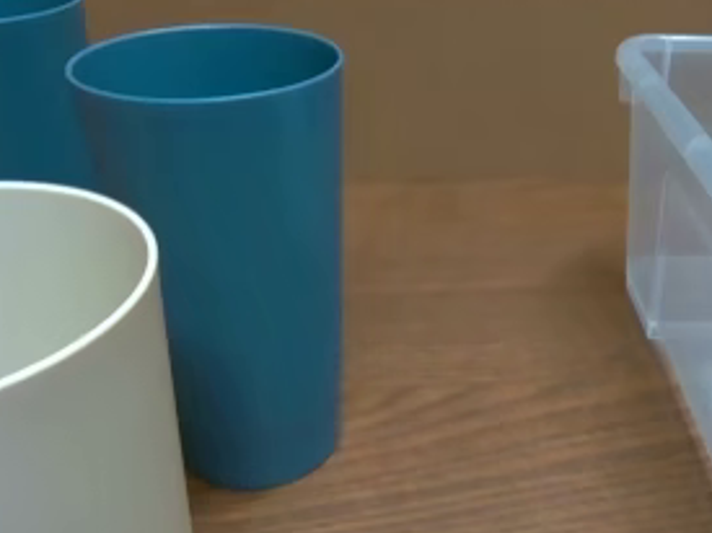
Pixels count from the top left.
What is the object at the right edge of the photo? It is a clear, translucent plastic container.
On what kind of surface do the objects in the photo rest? On a wood-grain surface
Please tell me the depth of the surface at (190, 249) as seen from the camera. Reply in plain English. That's 28.7 centimetres.
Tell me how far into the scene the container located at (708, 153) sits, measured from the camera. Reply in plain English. About 29.6 centimetres.
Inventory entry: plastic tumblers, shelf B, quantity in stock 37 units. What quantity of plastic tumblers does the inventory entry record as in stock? 37 units
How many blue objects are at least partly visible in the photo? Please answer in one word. Two
